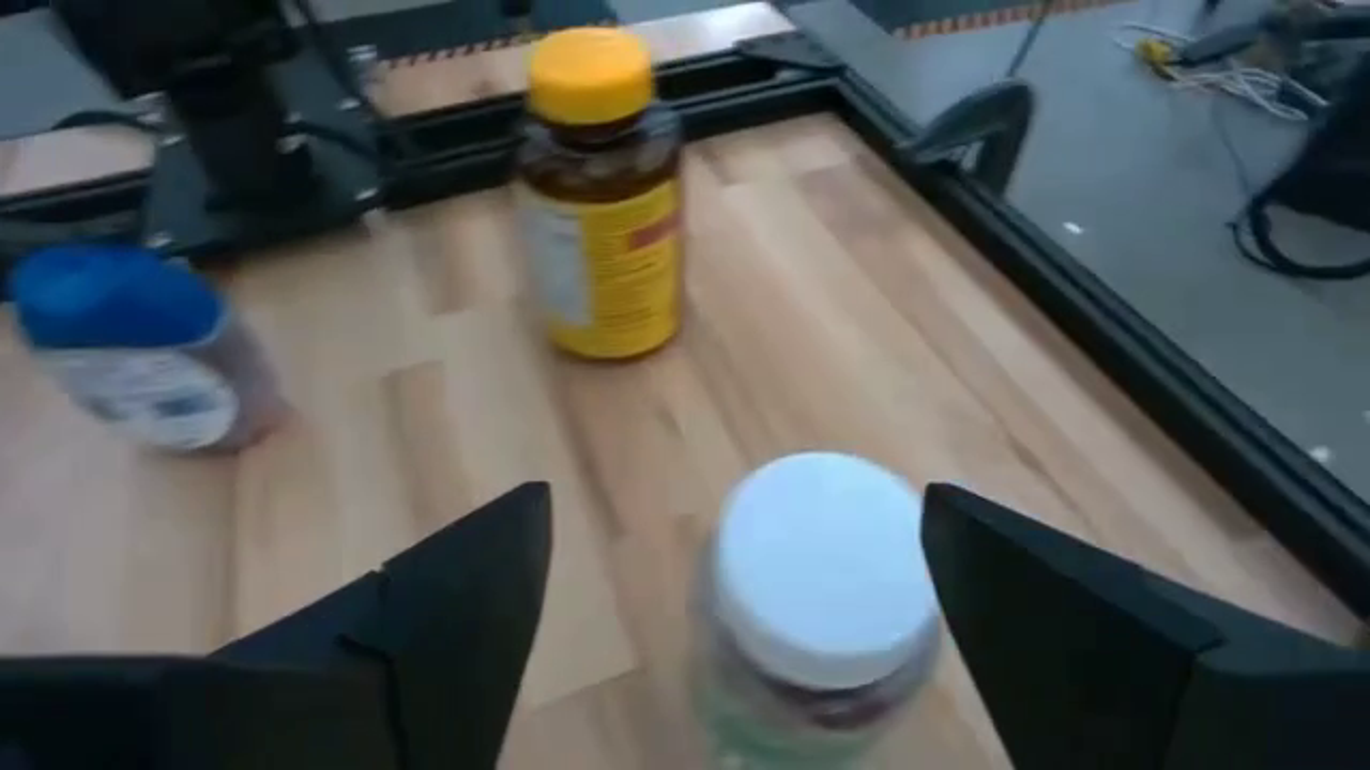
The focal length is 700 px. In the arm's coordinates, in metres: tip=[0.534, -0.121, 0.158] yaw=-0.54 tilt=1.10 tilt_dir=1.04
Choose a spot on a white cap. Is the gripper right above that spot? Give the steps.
White cap: at (825, 606)
Where the gripper would land: (735, 661)
Gap right in the image ≈ 0.019 m
Gap up in the image ≈ 0.004 m
Image right, in the arm's axes = (cos(yaw), sin(yaw)) = (cos(-0.54), sin(-0.54)) = (0.858, -0.514)
Image up, in the arm's axes = (-sin(yaw), cos(yaw)) = (0.514, 0.858)
Move = gap right × image right + gap up × image up = 0.019 × (0.858, -0.514) + 0.004 × (0.514, 0.858) = (0.018, -0.006) m
New position = tip + move = (0.534, -0.121) + (0.018, -0.006) = (0.552, -0.127) m
Distance to move = √(0.018² + (-0.006)²) = 0.019 m
Lined up (within 0.02 m)? 0.019 < 0.02, so yes
